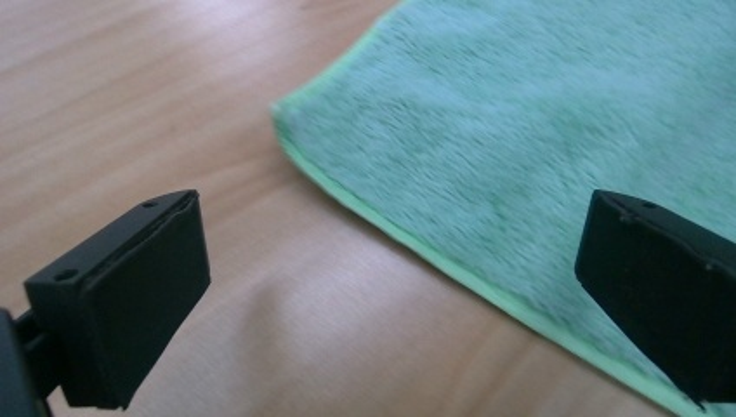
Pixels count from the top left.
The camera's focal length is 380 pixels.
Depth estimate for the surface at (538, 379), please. About 11.1 centimetres.
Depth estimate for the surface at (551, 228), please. About 13.2 centimetres.
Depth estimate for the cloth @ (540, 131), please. About 15.0 centimetres.
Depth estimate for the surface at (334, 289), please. About 12.3 centimetres.
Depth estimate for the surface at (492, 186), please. About 13.9 centimetres.
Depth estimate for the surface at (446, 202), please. About 13.6 centimetres.
